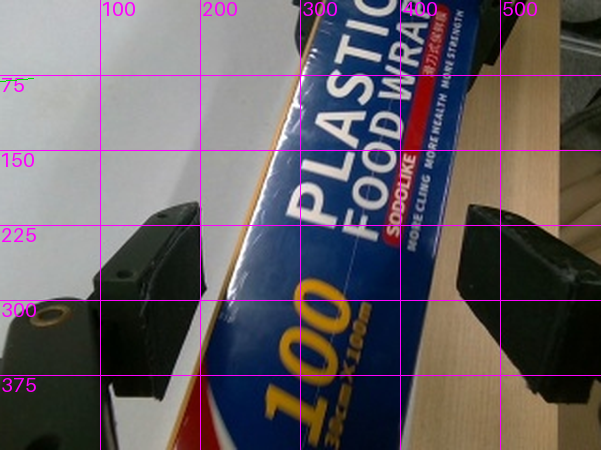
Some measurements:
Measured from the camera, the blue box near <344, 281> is 10.3 centimetres away.
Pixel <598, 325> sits 7.2 centimetres from the camera.
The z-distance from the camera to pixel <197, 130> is 21.1 centimetres.
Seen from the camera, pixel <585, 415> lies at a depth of 19.7 centimetres.
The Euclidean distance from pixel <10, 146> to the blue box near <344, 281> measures 19.2 centimetres.
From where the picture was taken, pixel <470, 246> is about 10.1 centimetres away.
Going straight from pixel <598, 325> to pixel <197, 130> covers 18.7 centimetres.
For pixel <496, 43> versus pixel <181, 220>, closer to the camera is pixel <181, 220>.
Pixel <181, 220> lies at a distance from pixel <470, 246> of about 7.0 centimetres.
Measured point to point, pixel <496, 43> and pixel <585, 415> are 17.7 centimetres apart.
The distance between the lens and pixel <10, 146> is 20.0 centimetres.
